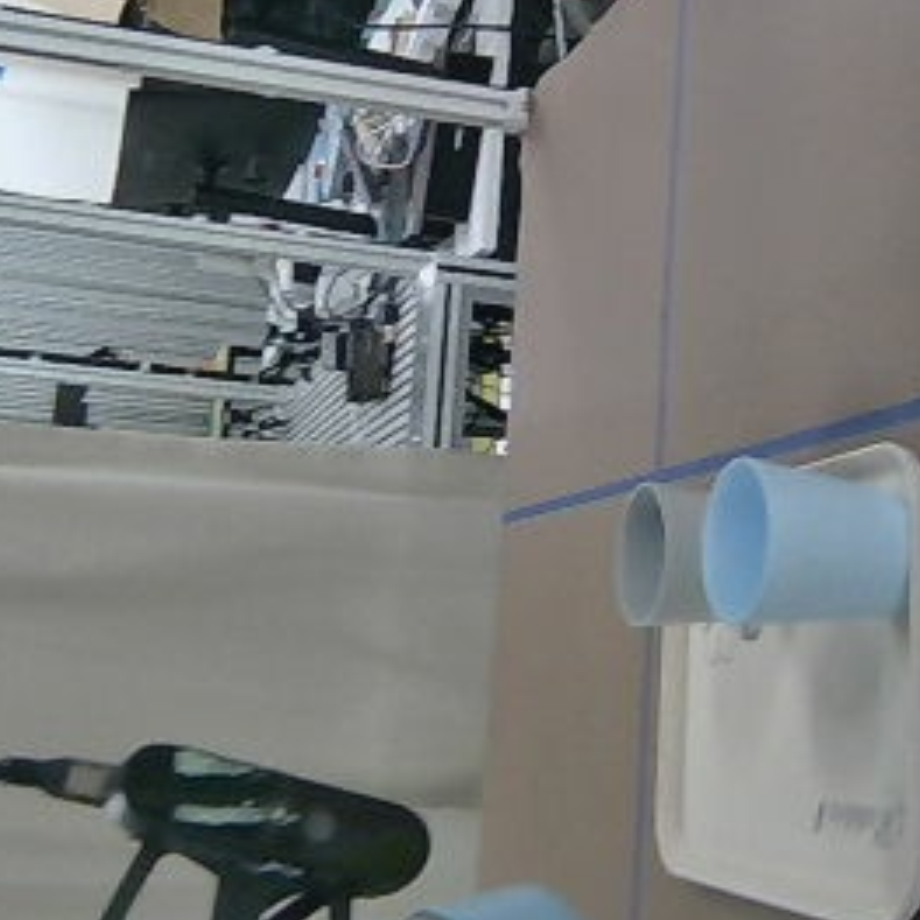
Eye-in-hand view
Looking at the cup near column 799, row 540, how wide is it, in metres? 0.066 m, roughly.
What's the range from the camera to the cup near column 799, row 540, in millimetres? Roughly 710 mm.
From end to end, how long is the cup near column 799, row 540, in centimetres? Maybe 9.5 cm.
